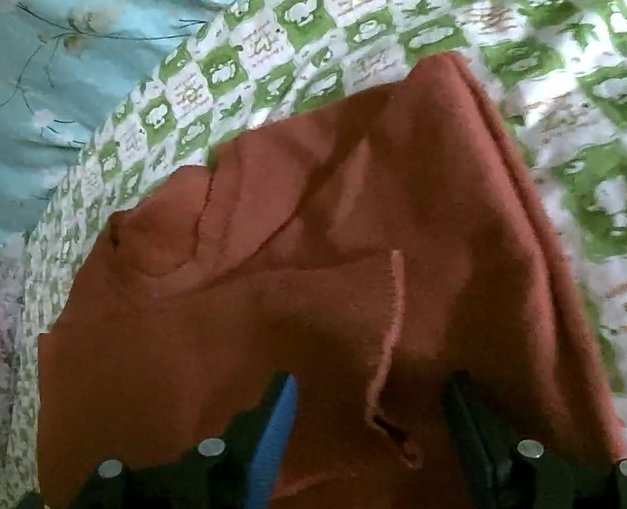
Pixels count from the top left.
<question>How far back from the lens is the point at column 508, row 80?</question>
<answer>142mm</answer>
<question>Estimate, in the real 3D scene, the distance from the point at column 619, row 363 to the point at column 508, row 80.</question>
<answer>137mm</answer>
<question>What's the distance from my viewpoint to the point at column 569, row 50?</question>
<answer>126mm</answer>
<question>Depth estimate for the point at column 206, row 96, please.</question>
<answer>282mm</answer>
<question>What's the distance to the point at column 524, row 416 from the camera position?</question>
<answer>84mm</answer>
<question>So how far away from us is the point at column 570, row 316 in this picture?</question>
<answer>88mm</answer>
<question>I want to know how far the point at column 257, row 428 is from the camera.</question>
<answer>87mm</answer>
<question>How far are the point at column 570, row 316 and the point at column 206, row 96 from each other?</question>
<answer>303mm</answer>
